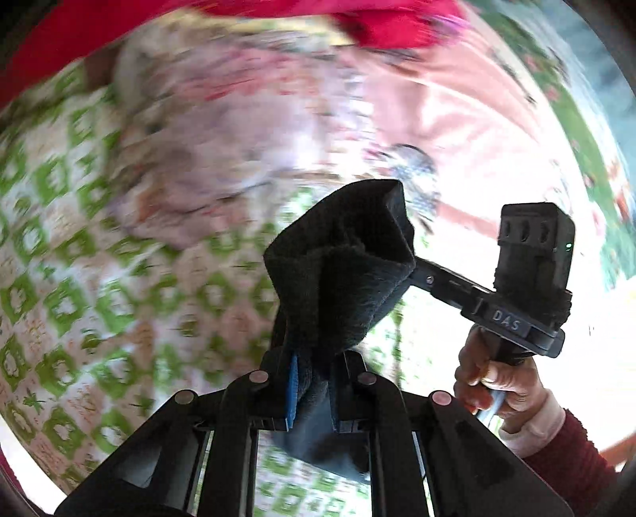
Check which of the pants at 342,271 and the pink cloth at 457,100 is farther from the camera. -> pink cloth
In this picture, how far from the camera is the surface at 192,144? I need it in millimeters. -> 198
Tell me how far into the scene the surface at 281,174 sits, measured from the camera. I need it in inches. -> 11.5
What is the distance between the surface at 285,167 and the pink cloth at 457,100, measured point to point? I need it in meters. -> 0.345
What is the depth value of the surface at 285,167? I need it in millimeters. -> 284
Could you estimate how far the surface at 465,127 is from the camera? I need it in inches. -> 13.1
